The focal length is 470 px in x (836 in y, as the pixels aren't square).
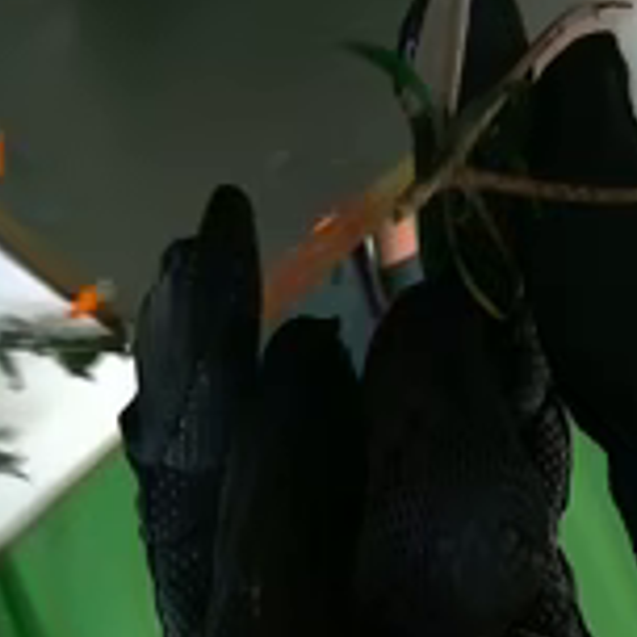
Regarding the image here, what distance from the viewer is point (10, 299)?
6.51 inches

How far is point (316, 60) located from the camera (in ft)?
0.596

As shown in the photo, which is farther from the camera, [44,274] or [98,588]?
[98,588]

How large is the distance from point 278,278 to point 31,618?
129.2cm

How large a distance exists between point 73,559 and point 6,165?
1.375 meters

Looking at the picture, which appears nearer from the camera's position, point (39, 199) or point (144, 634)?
point (39, 199)

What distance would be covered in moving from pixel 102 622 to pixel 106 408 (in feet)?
3.770

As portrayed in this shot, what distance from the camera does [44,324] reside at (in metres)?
0.189

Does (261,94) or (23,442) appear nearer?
(261,94)

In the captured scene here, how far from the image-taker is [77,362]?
0.233m

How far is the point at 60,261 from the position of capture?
0.167m

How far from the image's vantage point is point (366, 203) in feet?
1.211

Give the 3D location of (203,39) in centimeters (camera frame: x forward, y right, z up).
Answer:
(13.7, -3.1, 4.3)

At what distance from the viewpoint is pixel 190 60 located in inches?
5.46

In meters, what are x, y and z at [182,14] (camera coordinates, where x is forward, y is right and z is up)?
(0.127, -0.034, 0.044)

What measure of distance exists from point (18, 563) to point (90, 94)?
147.4 centimetres

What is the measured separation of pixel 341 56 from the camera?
0.191m

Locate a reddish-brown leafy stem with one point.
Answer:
[530, 186]
